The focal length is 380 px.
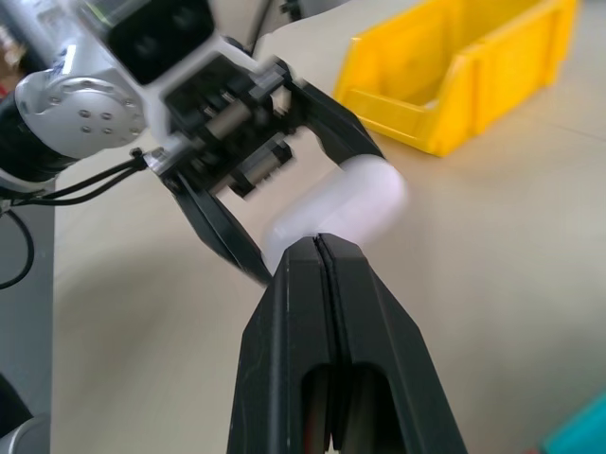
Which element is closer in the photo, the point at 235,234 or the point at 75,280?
the point at 235,234

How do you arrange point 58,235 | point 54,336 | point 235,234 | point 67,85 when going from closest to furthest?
1. point 235,234
2. point 67,85
3. point 54,336
4. point 58,235

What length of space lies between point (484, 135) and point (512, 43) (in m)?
0.072

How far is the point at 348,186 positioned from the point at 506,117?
274mm

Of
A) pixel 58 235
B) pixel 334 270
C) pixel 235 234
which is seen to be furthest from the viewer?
pixel 58 235

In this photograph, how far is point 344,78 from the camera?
34.9 cm

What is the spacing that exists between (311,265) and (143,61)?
129mm

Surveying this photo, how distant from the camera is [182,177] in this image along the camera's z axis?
0.516ft

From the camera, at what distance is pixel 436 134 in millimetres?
287

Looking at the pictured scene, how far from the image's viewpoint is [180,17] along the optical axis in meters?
0.151

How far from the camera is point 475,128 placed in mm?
306

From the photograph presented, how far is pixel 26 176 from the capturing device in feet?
0.841

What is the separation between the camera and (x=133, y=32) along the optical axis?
143 millimetres

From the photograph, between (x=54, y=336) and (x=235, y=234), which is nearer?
(x=235, y=234)

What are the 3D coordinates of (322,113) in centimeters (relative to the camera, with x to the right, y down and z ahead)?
(1.1, -4.8, 16.1)

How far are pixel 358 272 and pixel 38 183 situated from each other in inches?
11.17

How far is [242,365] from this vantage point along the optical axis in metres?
0.061

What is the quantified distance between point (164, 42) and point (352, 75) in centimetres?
23.4

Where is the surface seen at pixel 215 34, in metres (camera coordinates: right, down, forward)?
(-0.036, -0.086, 0.166)

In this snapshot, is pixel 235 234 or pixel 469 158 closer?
pixel 235 234

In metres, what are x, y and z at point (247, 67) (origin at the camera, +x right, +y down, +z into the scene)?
(-0.022, -0.072, 0.171)

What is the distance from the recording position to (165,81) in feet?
0.541

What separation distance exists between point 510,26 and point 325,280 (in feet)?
1.002
